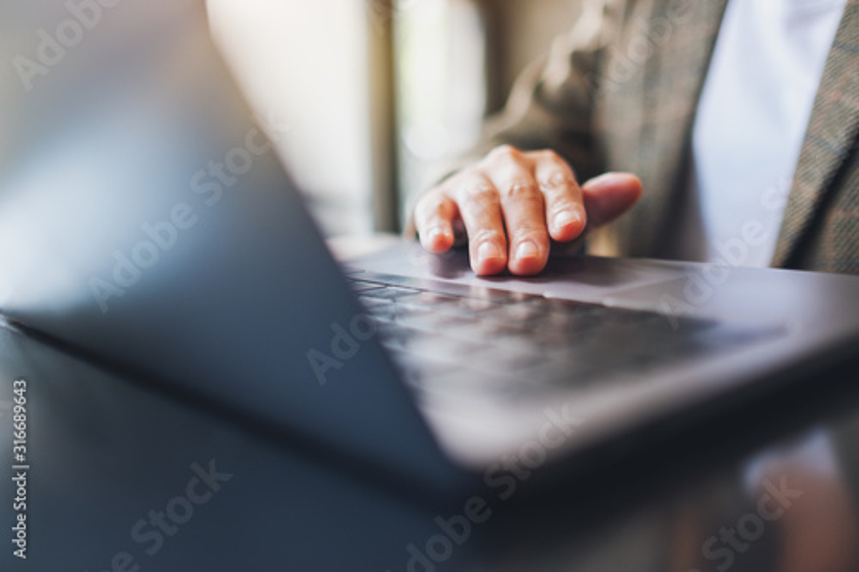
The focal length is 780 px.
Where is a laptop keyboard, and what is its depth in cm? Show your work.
Location: (528, 339)
Opposite edges: (377, 328), (768, 335)
Span in the image = √((768 − 377)² + (335 − 328)²) = 391 px
Actual span ≈ 21.0 cm
Distance from the camera = focal length × actual span / span in the image = 780 × 21.0 / 391 = 41.9 cm
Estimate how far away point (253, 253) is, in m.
0.422
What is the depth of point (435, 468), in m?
0.336
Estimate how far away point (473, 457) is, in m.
0.332
